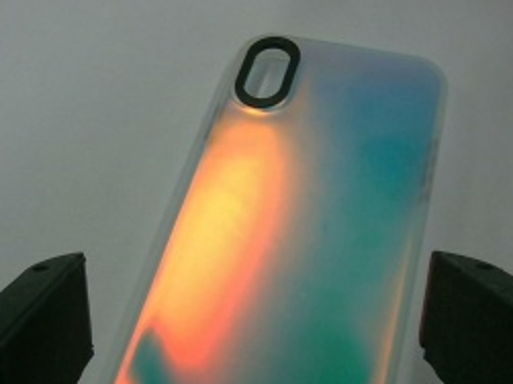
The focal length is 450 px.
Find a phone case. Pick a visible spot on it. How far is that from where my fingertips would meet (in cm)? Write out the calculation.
Where the fingertips would meet: pixel (258, 274), depth ≈ 11.4 cm
Phone case: pixel (252, 382), depth ≈ 13.2 cm
Forward = object depth − fingertip depth = 13.2 − 11.4 = 1.8 cm
Right of the fingertips ≈ 0.0 cm
Down from the fingertips ≈ 3.3 cm
Straight-line distance = √(forward² + right² + down²) = √(1.8² + 0.0² + 3.3²) = 3.8 cm
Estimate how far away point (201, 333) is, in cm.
13.8
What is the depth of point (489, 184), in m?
0.148
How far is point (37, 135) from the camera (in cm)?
17.1
